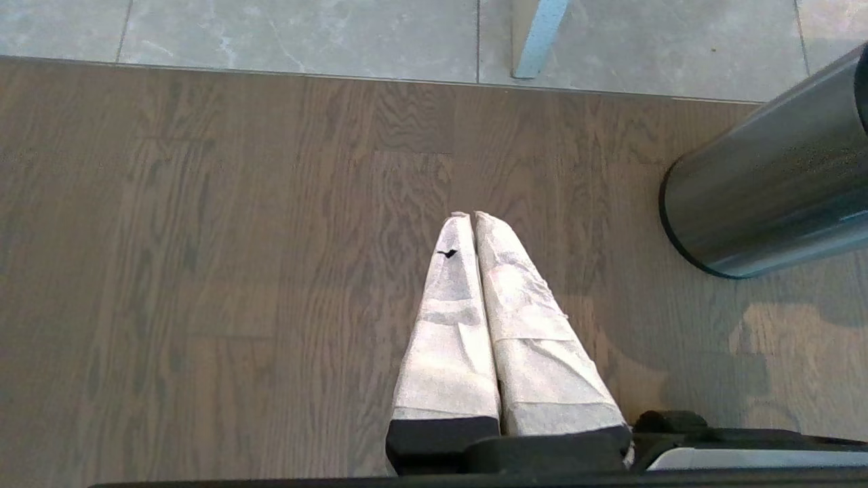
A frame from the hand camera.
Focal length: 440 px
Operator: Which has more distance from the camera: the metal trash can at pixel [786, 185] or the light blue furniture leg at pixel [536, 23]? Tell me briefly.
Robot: I think the light blue furniture leg.
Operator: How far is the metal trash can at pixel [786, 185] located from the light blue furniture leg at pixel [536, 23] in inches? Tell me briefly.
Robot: Best guess: 15.5 inches.
